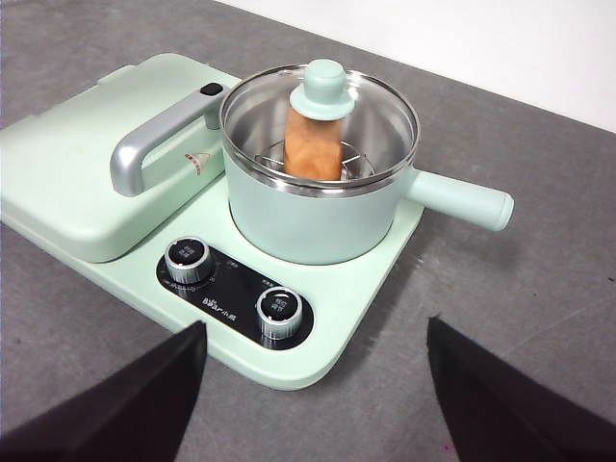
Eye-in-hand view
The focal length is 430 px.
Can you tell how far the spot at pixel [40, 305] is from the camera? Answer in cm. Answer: 37.3 centimeters
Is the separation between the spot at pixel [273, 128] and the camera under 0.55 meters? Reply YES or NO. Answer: YES
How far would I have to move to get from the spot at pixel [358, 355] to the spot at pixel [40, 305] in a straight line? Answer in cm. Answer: 27.4 centimeters
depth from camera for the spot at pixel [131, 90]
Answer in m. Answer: 0.448 meters
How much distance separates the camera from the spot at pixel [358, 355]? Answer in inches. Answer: 14.5 inches
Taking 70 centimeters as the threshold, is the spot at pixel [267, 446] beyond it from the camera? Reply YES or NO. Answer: NO
